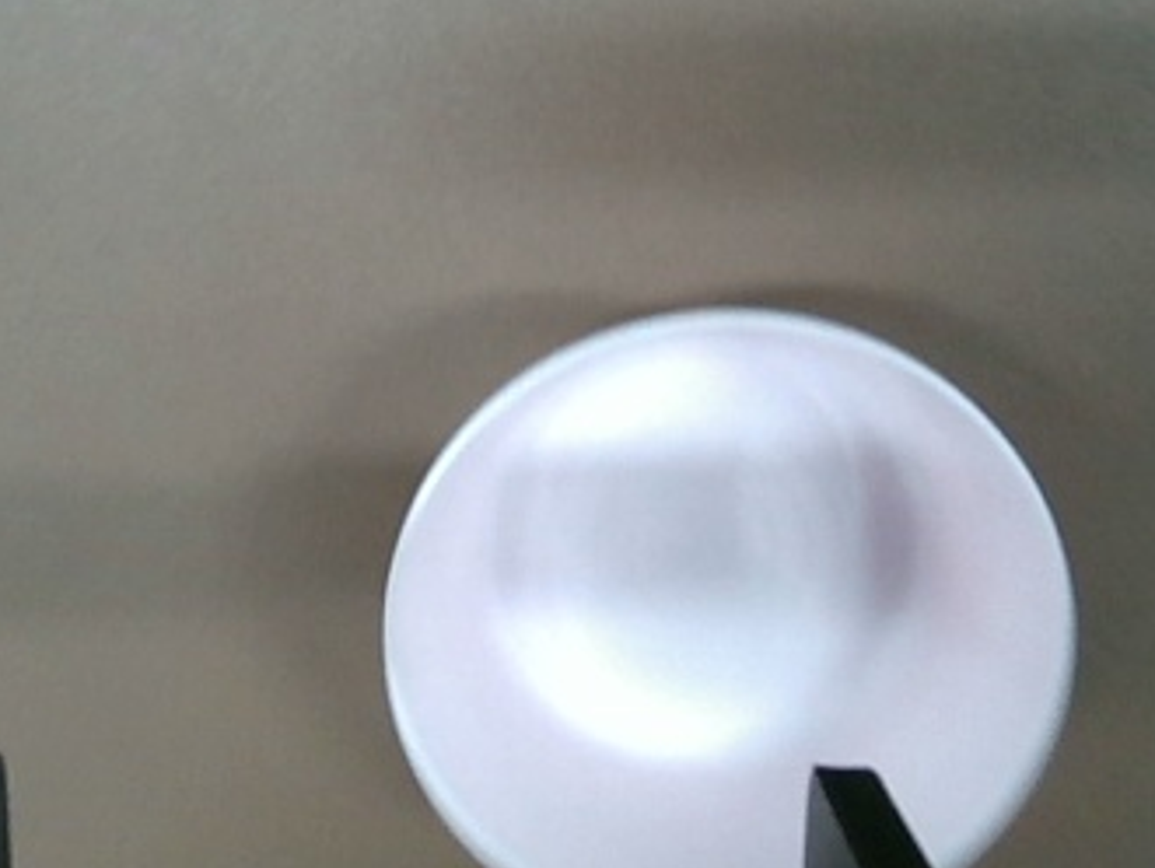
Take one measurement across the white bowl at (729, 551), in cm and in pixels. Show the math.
Physical size ≈ 12.1 cm
Opposite edges: (416, 766), (1039, 487)
Size in pixels = √((1039 − 416)² + (766 − 487)²) = 683 px
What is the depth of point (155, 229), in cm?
26.9
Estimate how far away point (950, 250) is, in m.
0.262
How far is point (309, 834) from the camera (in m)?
0.294
